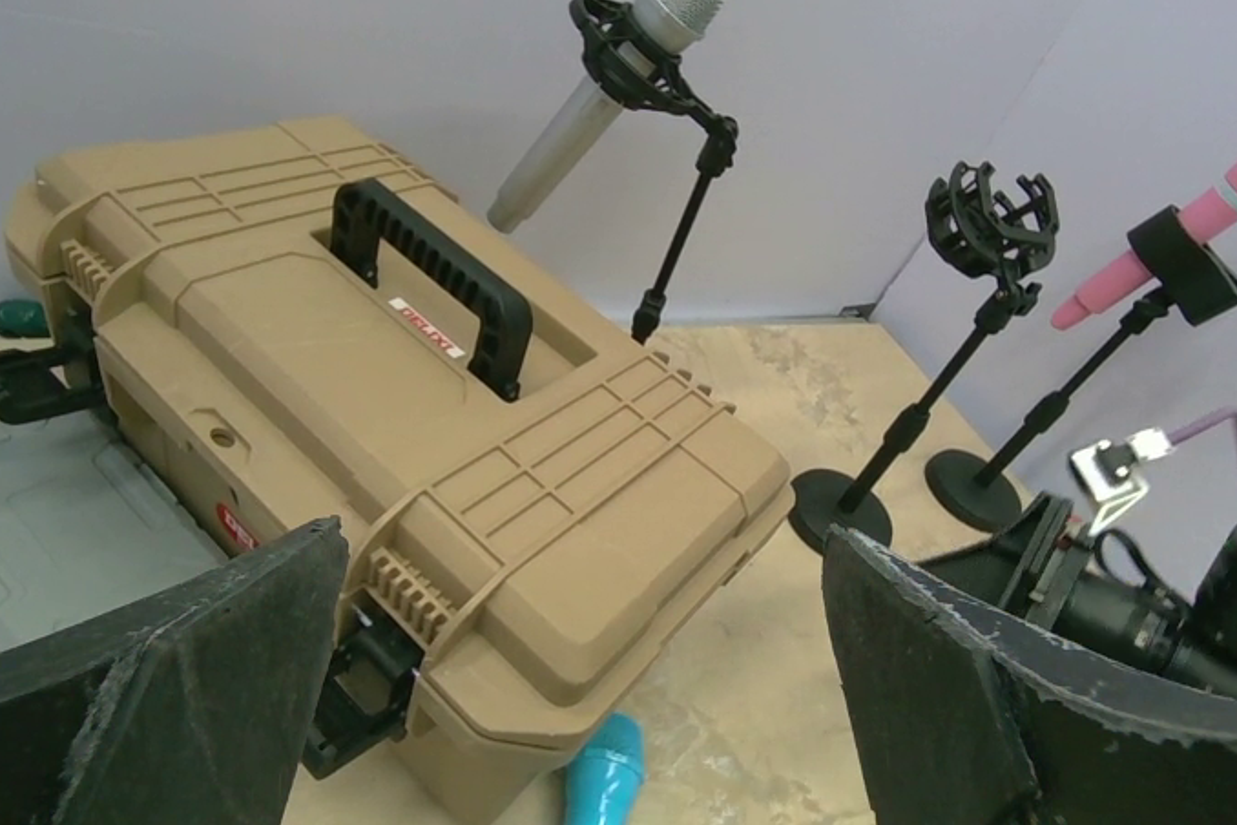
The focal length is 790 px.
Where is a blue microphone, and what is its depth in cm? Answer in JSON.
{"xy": [606, 771], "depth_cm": 46.6}
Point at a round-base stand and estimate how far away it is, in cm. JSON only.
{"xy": [821, 486], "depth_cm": 75.7}
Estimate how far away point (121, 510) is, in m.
0.475
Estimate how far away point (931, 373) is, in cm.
102.8
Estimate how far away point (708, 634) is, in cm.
61.3
